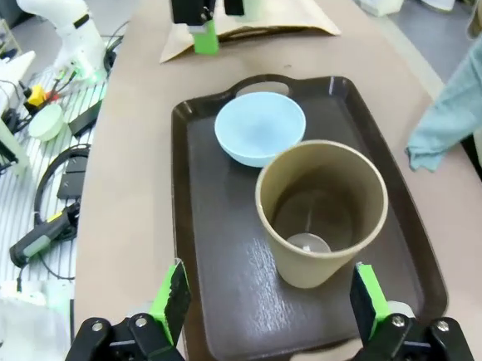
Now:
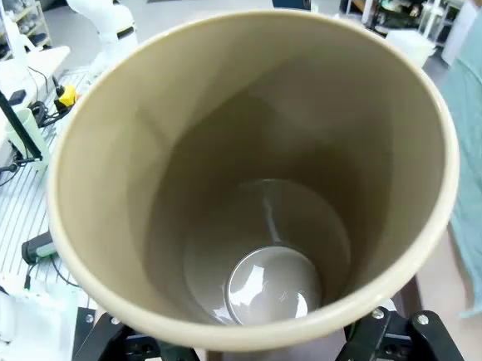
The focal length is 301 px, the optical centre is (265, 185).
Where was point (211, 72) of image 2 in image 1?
out of view
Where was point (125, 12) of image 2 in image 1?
[79, 2]
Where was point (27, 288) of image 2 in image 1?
[20, 290]
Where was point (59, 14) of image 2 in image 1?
[26, 27]
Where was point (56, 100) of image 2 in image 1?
[25, 102]
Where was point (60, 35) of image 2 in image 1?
[27, 45]
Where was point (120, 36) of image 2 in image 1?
[77, 26]
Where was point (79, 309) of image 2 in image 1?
[71, 301]
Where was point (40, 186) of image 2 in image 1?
[22, 188]
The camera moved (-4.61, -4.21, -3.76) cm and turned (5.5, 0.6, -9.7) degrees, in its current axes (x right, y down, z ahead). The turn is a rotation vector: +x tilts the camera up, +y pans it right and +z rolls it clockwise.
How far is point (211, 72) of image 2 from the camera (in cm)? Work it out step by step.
Same point in image 1: out of view, so can't triangulate
Estimated depth ≈ 11.5 cm
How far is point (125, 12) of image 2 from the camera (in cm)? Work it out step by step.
Same point in image 1: (79, 2)
Lens distortion: too large to triangulate
Estimated depth ≈ 69.8 cm
